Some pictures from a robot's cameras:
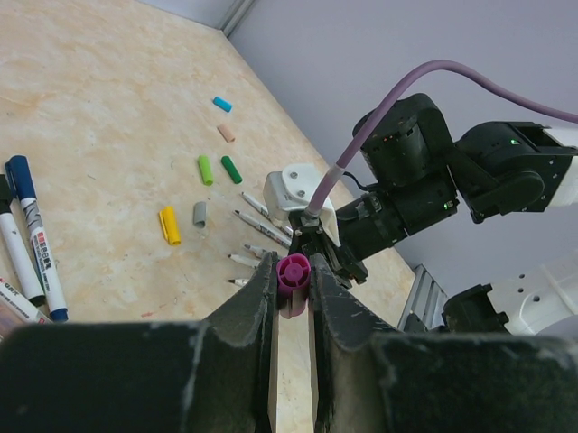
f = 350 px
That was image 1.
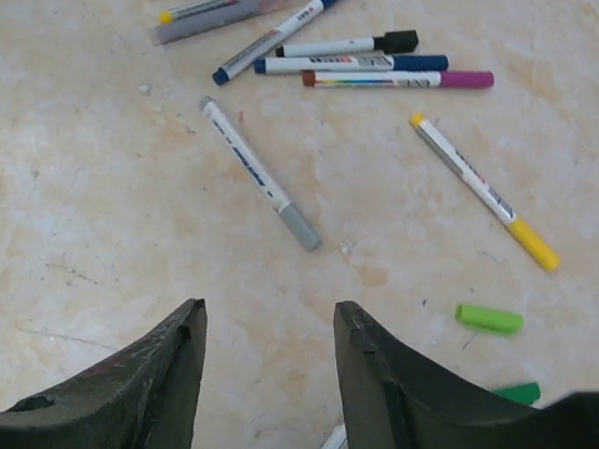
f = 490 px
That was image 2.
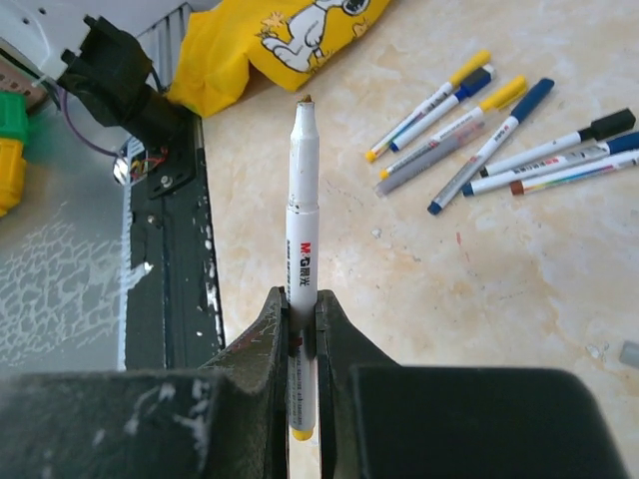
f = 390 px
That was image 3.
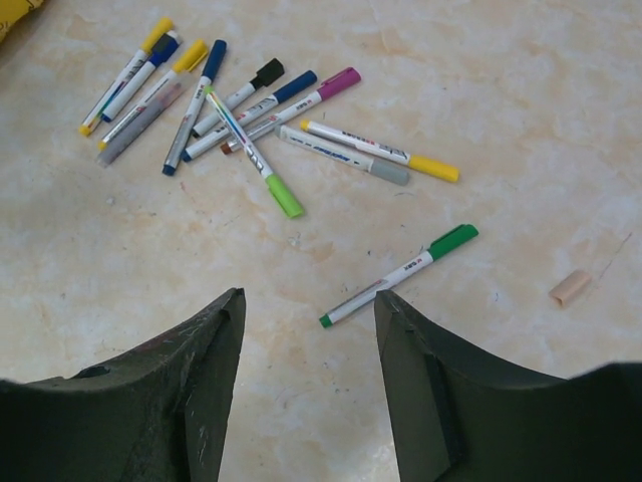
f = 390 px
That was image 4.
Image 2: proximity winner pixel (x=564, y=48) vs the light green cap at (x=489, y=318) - the light green cap at (x=489, y=318)
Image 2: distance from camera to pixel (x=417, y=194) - 342 mm
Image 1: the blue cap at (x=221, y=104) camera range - 580 mm
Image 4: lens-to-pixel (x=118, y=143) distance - 356 mm
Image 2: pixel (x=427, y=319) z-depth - 318 mm
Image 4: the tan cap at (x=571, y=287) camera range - 297 mm
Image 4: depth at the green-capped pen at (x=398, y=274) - 303 mm
